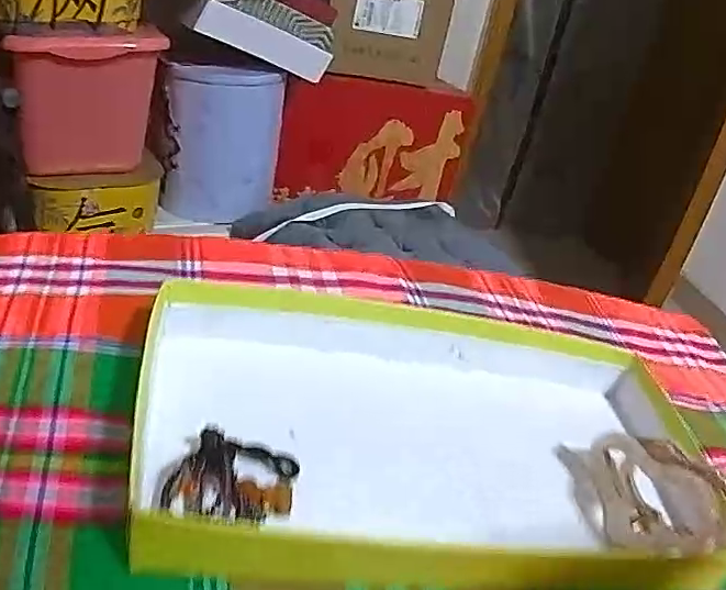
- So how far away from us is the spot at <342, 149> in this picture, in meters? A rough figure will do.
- I'd say 1.22 meters.
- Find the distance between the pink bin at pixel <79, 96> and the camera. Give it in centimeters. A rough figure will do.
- Around 83 centimeters.
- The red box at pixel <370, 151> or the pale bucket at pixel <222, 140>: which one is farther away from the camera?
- The red box is deeper.
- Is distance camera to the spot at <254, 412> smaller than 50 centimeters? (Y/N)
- Y
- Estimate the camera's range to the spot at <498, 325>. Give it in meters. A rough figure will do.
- Around 0.37 meters.
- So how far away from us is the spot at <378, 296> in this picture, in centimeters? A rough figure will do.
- The spot at <378, 296> sits about 42 centimeters away.
